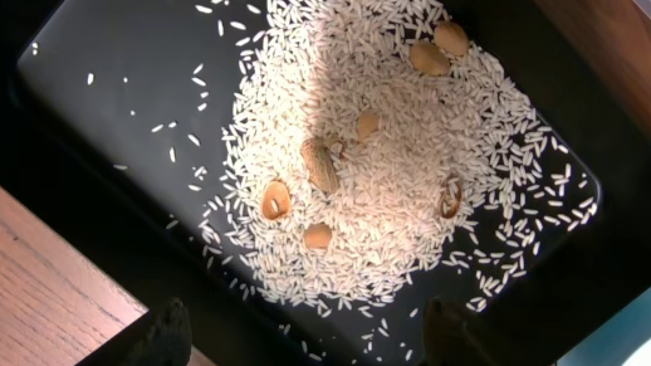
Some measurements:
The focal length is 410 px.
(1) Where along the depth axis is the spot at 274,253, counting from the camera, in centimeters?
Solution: 20.3 cm, roughly.
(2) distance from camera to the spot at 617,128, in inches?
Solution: 6.5 in or so.
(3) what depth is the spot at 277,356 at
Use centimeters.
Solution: Close to 20.3 cm.
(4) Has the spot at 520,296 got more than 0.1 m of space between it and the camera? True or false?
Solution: True.
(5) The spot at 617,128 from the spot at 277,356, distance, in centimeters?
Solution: 18.0 cm or so.
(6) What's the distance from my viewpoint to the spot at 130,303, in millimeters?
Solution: 210 mm.
